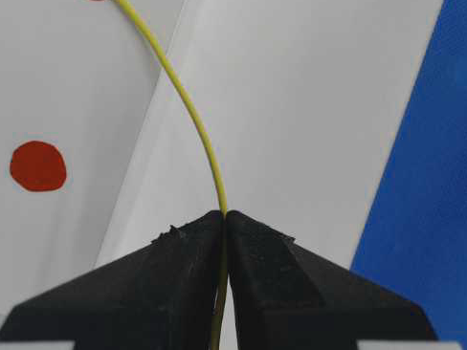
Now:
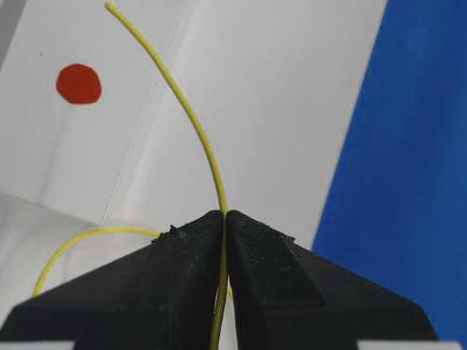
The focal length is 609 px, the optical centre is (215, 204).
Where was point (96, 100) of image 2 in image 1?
[60, 186]
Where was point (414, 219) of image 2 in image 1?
[452, 293]
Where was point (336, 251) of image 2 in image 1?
hidden
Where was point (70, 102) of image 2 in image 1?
[30, 190]
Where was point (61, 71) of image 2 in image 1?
[16, 151]
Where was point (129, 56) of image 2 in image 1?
[101, 129]
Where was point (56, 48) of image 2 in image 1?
[8, 122]
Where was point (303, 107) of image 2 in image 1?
[323, 169]
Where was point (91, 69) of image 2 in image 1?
[51, 146]
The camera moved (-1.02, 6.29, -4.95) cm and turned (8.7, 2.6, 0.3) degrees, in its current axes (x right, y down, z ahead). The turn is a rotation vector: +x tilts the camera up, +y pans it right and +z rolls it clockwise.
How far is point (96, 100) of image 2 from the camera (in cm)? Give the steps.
In image 1: (60, 186)
Lens distortion: small
With the camera's turn undone = (60, 186) rotated by (-8.7, -2.6, -0.3) degrees = (29, 280)
Shift in y = 280 - 100 = 180 px
Pixels from centre = 280 - 204 = 76 px
Depth = (focal length × move down - pixels from centre × move ahead) / shift = (609 × 6.29 - 76 × (-4.95)) / 180 = (3830.61 - (-376.2)) / 180 = 4206.81 / 180 = 23.4 cm
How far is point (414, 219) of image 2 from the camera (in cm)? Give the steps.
In image 1: (452, 293)
Lens distortion: small
With the camera's turn undone = (452, 293) rotated by (-8.7, -2.6, -0.3) degrees = (429, 387)
Shift in y = 387 - 219 = 168 px
Pixels from centre = 387 - 204 = 183 px
Depth = (focal length × move down - pixels from centre × move ahead) / shift = (609 × 6.29 - 183 × (-4.95)) / 168 = (3830.61 - (-905.85)) / 168 = 4736.46 / 168 = 28.2 cm
